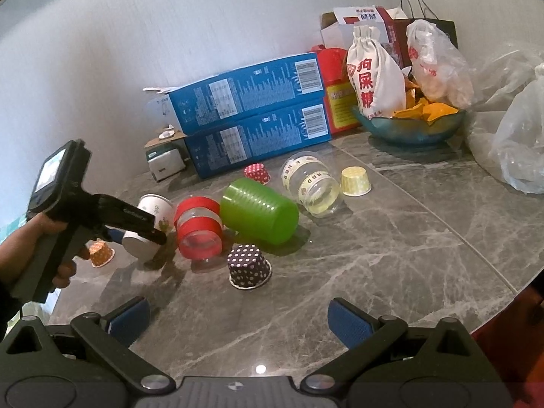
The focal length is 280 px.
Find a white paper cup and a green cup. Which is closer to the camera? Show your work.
White paper cup: at (143, 249), depth ~ 37.6 cm
Green cup: at (254, 210), depth ~ 32.5 cm
Depths: 32.5 < 37.6
Closer to the camera: green cup
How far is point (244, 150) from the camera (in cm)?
57.6
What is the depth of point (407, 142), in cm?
41.6
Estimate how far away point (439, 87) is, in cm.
34.0
